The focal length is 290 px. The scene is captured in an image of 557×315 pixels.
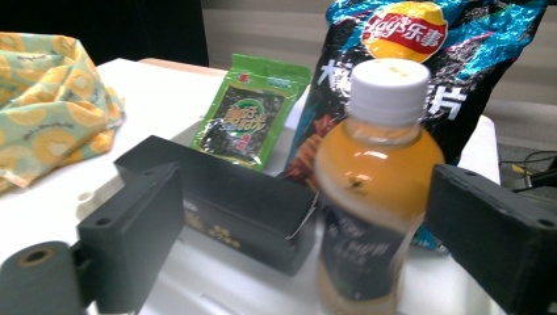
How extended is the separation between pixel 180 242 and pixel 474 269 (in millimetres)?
231

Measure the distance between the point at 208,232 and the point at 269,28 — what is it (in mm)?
1562

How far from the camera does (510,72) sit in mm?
1208

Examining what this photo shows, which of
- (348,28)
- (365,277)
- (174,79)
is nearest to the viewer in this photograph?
(365,277)

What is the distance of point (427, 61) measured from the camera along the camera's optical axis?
20.8cm

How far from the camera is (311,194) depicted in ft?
0.706

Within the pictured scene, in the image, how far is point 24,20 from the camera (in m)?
1.202

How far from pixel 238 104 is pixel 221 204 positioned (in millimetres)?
162

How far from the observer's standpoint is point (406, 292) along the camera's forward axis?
20.2cm

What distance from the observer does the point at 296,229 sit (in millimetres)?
194

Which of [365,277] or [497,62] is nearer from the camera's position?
[365,277]

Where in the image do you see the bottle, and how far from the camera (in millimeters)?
(373, 197), 125 millimeters

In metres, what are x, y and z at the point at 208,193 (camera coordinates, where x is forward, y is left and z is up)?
(0.223, 0.055, -0.029)

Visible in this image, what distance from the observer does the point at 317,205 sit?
0.704 ft

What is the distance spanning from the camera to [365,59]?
217 millimetres

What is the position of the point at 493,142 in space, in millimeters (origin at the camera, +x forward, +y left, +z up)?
(347, -264, 18)

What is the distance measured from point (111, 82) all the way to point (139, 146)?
397mm

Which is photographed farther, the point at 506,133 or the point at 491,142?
the point at 506,133
